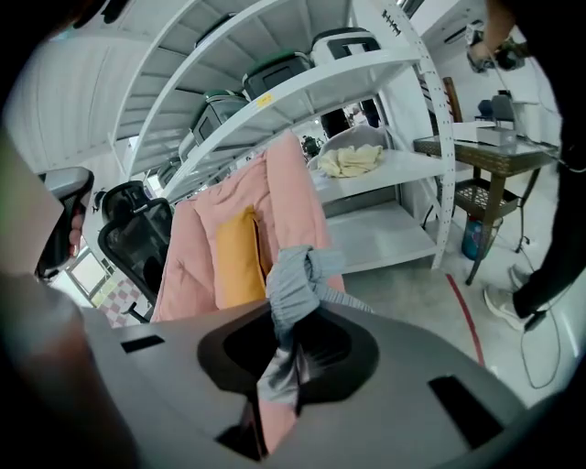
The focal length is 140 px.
So how far is the seat located at (293, 184) from the surface at (175, 212)?
(A) 598 mm
(B) 1181 mm
(C) 4615 mm
(D) 2335 mm
(A)
is the seat located at (293, 184) further away than 100 mm from cam
(A) Yes
(B) No
(A)
Estimate the distance between the camera and the surface at (375, 270).
(A) 253 mm
(B) 758 mm
(C) 525 mm
(D) 364 mm
(B)
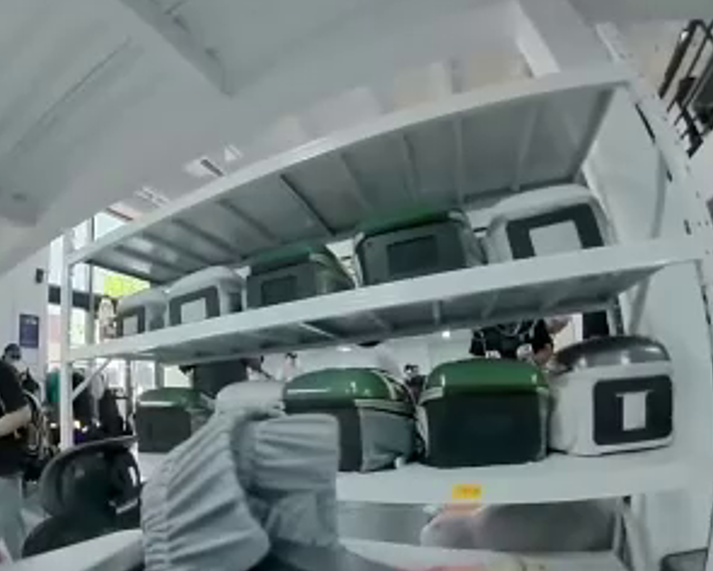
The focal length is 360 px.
So how far is the surface at (407, 458) from the surface at (383, 76)?
(A) 1606 mm
(B) 2915 mm
(C) 884 mm
(D) 5292 mm
(A)
is the surface at (395, 216) further away than 500 mm from cam
(A) No
(B) Yes
(B)
Estimate the distance between the camera and the surface at (407, 458).
(A) 379 mm
(B) 882 mm
(C) 578 mm
(B)
